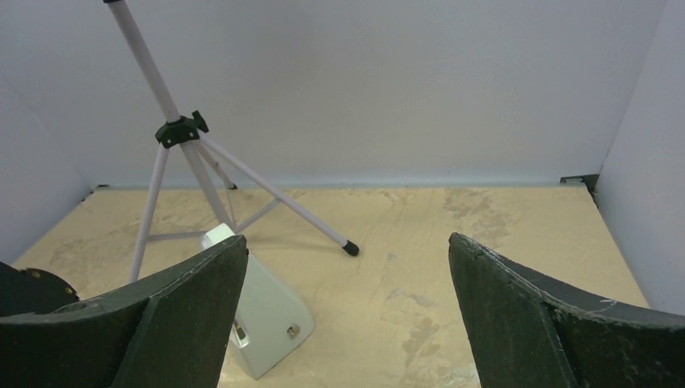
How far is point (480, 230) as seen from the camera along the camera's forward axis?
58.6 centimetres

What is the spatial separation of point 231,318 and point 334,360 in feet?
1.20

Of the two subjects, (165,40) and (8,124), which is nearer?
(165,40)

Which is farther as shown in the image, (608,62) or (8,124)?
(8,124)

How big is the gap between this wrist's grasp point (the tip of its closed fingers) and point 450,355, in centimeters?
35.7

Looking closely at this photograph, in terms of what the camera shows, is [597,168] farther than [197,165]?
Yes

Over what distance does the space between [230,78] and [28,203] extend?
1.880 ft

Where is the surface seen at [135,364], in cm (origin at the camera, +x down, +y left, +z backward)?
(3.5, 4.5, -7.2)

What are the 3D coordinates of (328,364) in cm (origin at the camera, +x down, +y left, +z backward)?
(21.3, 2.7, -45.1)

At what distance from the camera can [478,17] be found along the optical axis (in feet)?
1.68

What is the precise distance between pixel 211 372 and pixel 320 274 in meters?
0.46

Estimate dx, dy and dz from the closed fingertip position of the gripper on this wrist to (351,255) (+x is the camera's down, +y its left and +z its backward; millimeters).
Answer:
(66, -6, -432)

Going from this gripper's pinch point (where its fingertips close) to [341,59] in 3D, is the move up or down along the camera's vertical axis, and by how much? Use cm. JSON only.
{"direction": "up", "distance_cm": 26.1}

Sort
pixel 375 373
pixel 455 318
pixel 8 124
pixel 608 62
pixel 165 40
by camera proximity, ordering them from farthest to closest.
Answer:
pixel 8 124 → pixel 165 40 → pixel 608 62 → pixel 455 318 → pixel 375 373

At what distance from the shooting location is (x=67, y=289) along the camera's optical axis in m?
0.23

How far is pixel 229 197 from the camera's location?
76.5 cm

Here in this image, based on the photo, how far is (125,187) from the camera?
86.6cm

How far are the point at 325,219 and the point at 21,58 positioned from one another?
702 millimetres

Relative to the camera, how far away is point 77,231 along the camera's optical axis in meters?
0.76

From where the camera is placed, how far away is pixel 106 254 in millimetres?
682

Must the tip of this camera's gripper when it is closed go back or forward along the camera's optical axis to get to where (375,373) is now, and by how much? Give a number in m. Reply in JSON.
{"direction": "forward", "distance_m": 0.285}

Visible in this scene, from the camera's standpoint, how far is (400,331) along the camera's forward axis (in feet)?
1.54

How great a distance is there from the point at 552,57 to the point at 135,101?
78.1 cm

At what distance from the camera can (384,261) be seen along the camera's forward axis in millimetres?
566

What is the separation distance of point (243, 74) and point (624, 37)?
0.60 m

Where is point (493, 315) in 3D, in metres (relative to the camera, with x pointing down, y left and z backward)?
(0.034, -0.043, -0.103)

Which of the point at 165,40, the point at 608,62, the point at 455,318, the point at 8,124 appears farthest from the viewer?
the point at 8,124
